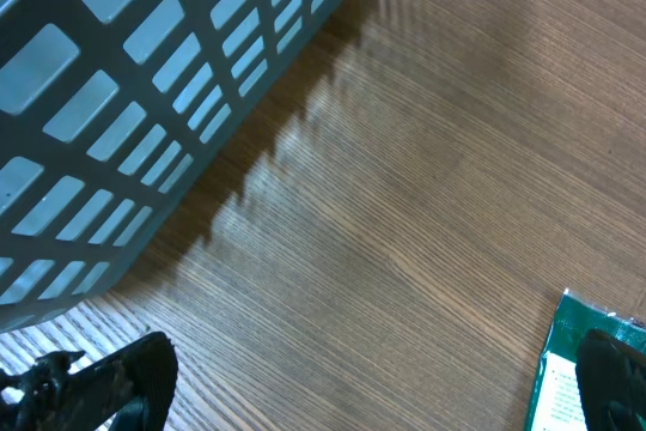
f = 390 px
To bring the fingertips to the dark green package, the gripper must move 11.5cm to the right, 15.5cm down and 9.9cm forward.
